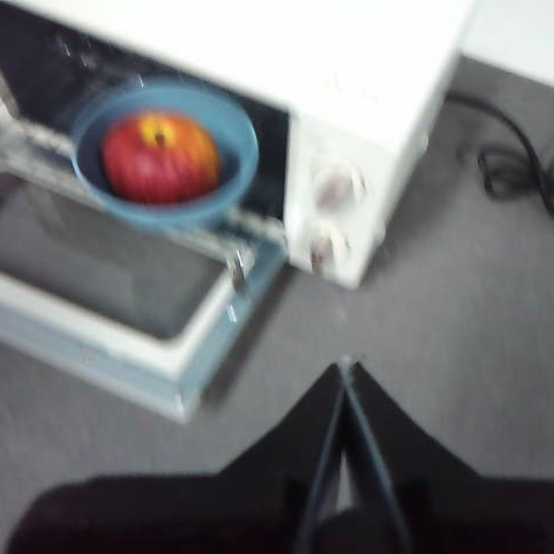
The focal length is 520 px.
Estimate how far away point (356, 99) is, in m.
0.305
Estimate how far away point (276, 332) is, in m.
0.449
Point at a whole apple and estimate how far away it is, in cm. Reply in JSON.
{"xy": [162, 157], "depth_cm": 33.2}
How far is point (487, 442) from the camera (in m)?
0.425
